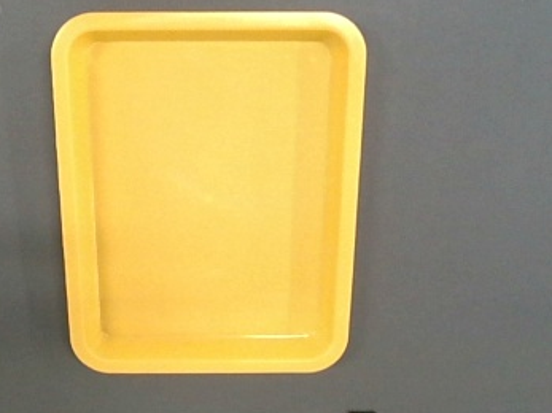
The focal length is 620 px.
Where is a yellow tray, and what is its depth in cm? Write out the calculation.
Position in the image: (350, 181)
Edge pixels: (209, 13), (209, 372)
Size in the image = 372 - 13 = 359 px
Actual size: about 33.0 cm
Depth = focal length * actual size / size in the image = 620 * 33.0 / 359 = 57.0 cm
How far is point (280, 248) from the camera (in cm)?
58.6
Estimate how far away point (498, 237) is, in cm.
58.1
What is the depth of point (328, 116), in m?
0.551
